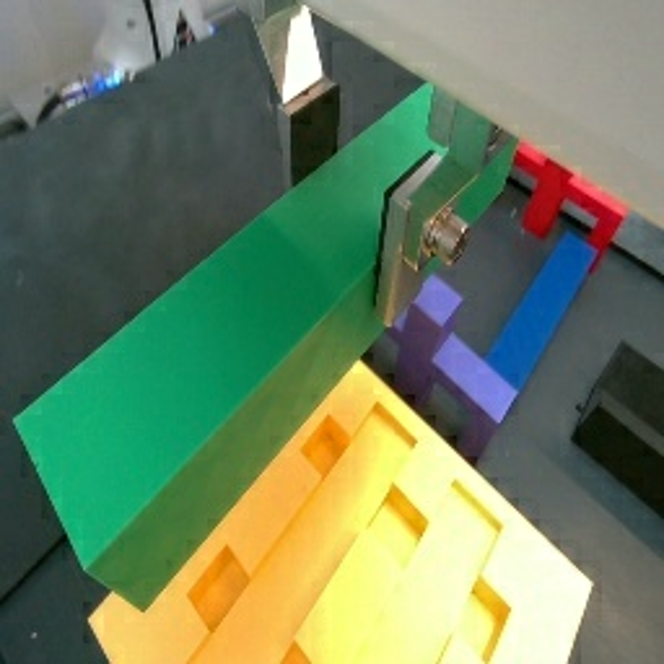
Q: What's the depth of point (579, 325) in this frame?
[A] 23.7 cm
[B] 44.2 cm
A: B
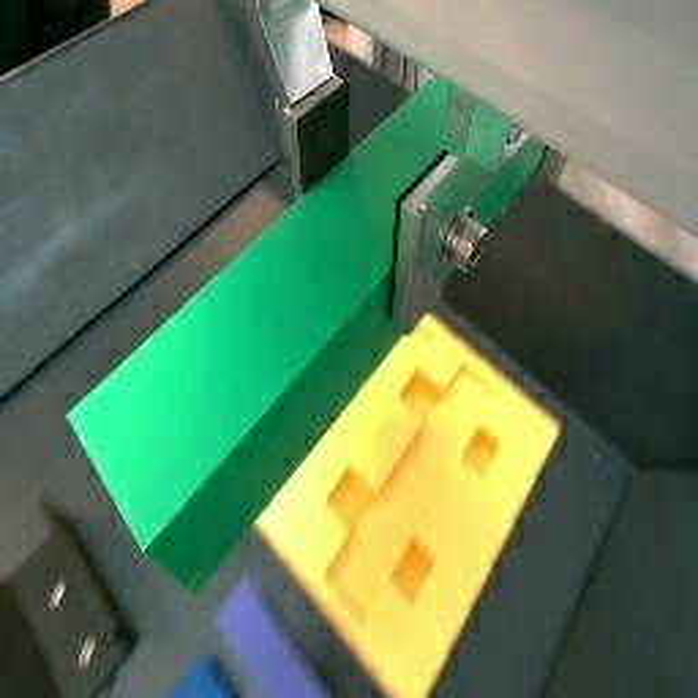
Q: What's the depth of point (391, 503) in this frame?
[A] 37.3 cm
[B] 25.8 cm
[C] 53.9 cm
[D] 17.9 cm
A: A
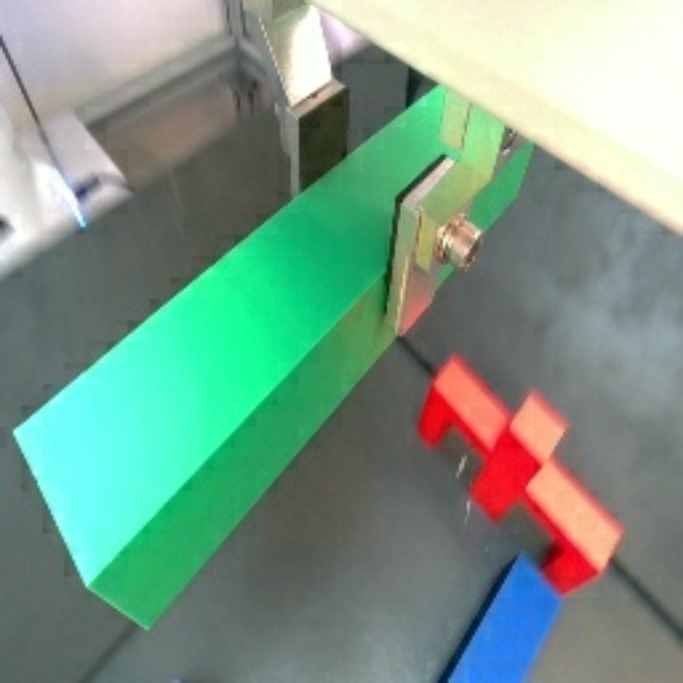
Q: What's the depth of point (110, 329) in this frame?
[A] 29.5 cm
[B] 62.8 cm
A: A
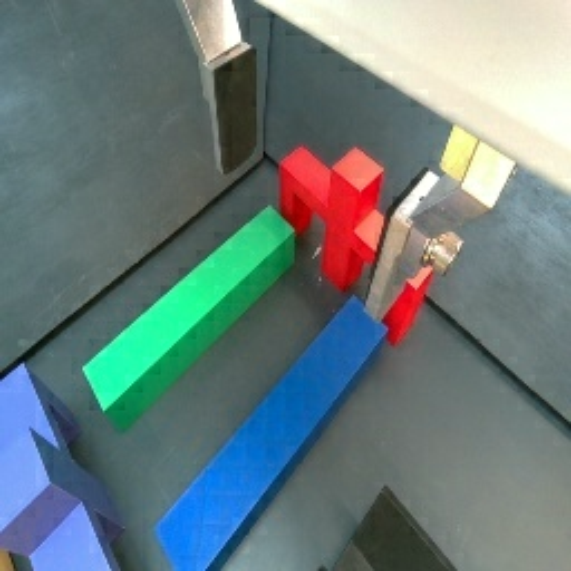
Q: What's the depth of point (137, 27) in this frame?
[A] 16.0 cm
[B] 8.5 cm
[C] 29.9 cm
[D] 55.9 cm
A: C
